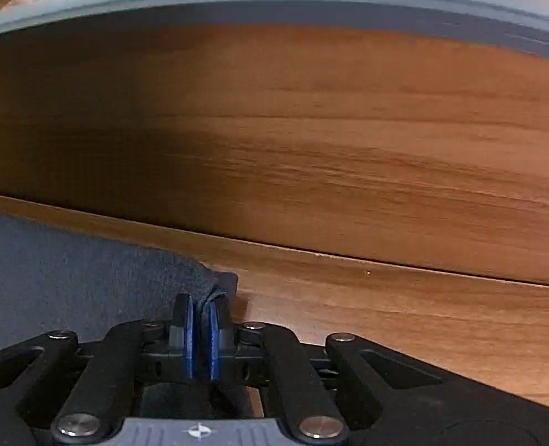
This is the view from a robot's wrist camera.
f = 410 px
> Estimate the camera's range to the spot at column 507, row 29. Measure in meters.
Depth: 0.111 m.
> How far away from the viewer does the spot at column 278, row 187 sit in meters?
0.199 m, roughly.
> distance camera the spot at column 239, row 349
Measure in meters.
That's 0.100 m.
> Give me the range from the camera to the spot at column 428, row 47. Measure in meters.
It's about 0.126 m away.
